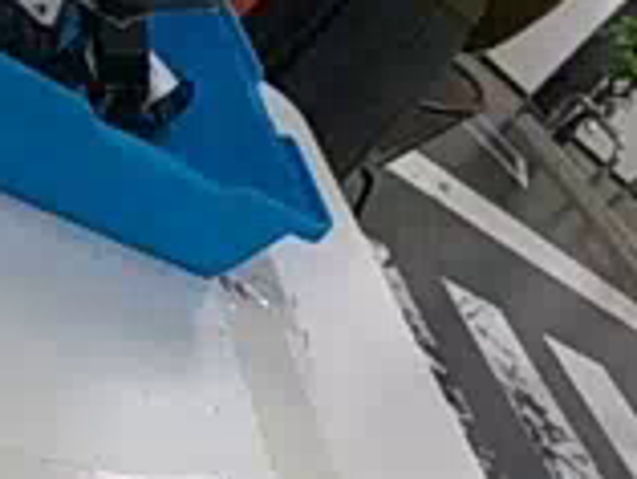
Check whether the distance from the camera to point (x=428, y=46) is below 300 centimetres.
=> yes
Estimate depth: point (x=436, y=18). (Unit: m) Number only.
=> 1.61
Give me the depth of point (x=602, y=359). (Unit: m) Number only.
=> 4.32
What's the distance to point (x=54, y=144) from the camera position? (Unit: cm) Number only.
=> 47
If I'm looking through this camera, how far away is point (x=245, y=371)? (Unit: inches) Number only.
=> 20
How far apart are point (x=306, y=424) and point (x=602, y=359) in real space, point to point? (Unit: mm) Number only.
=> 4103
